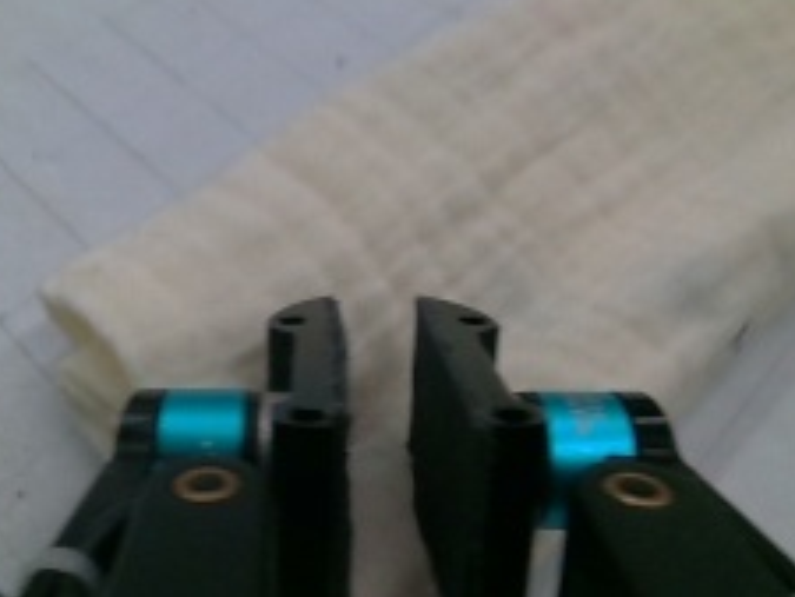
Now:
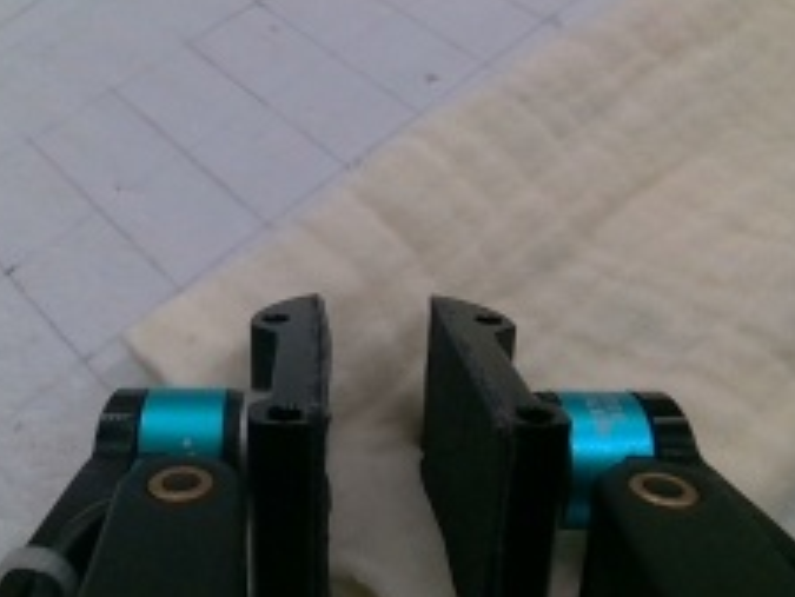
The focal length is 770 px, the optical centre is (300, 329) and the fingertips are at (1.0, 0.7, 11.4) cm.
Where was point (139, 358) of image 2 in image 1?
[59, 321]
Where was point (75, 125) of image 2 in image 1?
out of view
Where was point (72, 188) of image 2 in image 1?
out of view
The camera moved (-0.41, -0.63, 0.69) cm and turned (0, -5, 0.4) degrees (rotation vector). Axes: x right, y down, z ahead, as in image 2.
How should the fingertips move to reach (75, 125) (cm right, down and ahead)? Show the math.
Match in image 1: out of view, so can't triangulate
Estimated depth ≈ 15.0 cm
Right of the camera = (x - centre x) · depth / focal length = (75 - 300) · 15.0 / 770 = -4.4 cm
Down from the camera = (y - centre y) · depth / focal length = (125 - 329) · 15.0 / 770 = -4.0 cm
Offset = (right, down, depth) - fingertips = (-4.4, -4.0, 15.0) - (1.0, 0.7, 11.4) = (-5.4, -4.7, 3.6) cm
Between the fingers? no
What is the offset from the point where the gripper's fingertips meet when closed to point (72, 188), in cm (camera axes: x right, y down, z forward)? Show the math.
Match in image 1: out of view, so can't triangulate
Estimated depth ≈ 14.2 cm
Right of the camera = (x - centre x) · depth / focal length = (72 - 300) · 14.2 / 770 = -4.2 cm
Down from the camera = (y - centre y) · depth / focal length = (188 - 329) · 14.2 / 770 = -2.6 cm
Offset = (right, down, depth) - fingertips = (-4.2, -2.6, 14.2) - (1.0, 0.7, 11.4) = (-5.2, -3.3, 2.8) cm
Between the fingers? no
